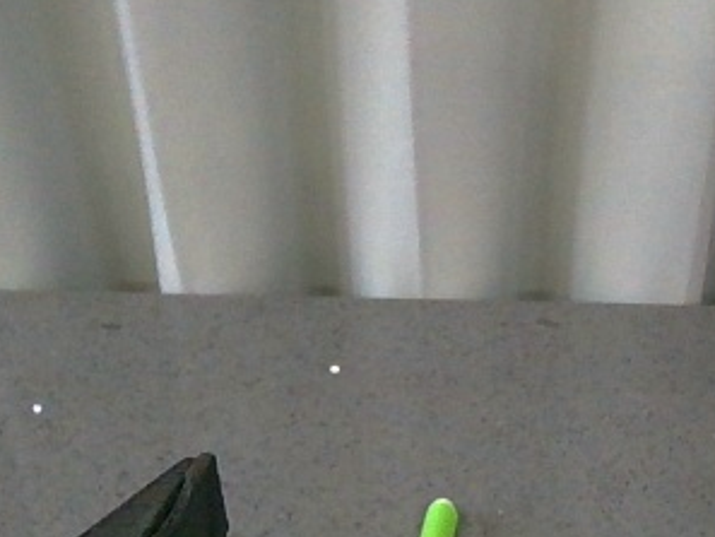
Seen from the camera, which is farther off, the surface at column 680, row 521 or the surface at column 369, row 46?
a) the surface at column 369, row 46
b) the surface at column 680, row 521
a
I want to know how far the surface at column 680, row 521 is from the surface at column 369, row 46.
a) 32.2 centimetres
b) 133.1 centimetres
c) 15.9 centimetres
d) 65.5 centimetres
a
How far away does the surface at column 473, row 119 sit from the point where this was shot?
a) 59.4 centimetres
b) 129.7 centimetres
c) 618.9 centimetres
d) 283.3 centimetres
a
